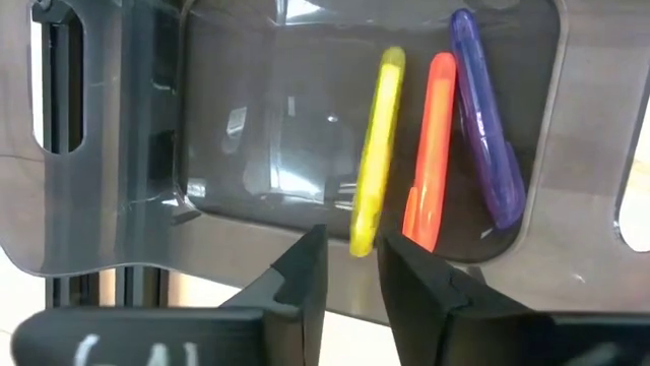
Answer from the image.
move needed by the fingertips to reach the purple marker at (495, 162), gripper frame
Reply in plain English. Seen from the gripper's frame, the fingertips reach the purple marker at (495, 162) by moving 6.0 centimetres right, 1.8 centimetres up and 3.6 centimetres forward.
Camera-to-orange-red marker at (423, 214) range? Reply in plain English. The estimated depth of the orange-red marker at (423, 214) from the camera is 14.2 centimetres.
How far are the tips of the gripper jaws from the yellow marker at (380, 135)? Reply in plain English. The yellow marker at (380, 135) sits 5.2 centimetres from the gripper's fingertips.
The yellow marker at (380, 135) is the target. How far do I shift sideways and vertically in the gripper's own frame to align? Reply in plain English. To center the yellow marker at (380, 135) on the tool axis, the gripper moves 1.2 centimetres right and 2.8 centimetres up.
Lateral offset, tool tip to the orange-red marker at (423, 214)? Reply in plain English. In the left-right direction, the orange-red marker at (423, 214) is displaced from the claw by 3.1 centimetres right.
